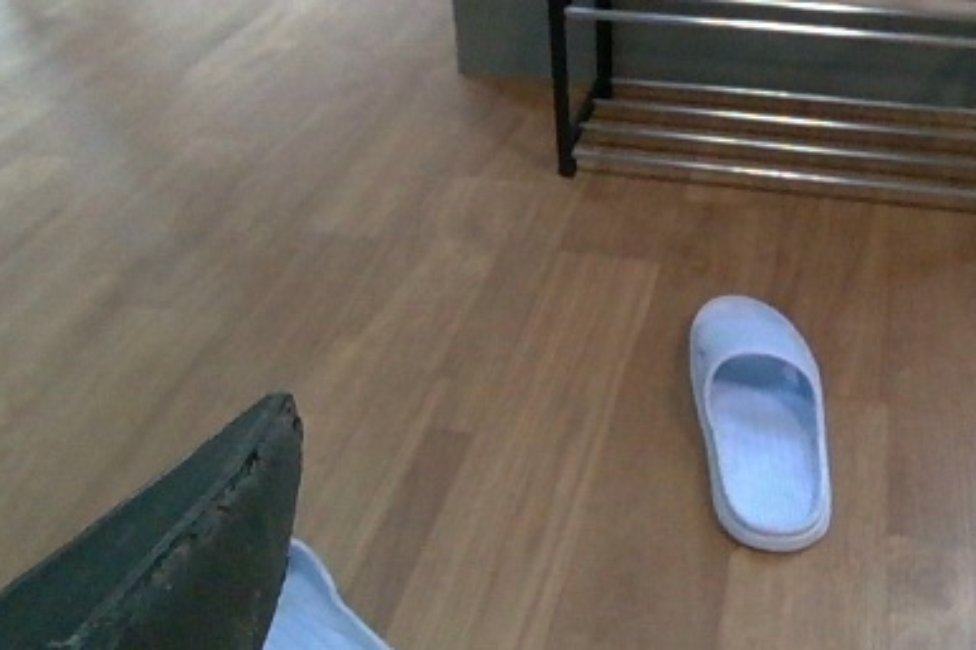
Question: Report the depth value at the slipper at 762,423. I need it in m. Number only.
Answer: 0.805

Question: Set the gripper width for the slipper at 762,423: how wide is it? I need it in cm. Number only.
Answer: 10.1

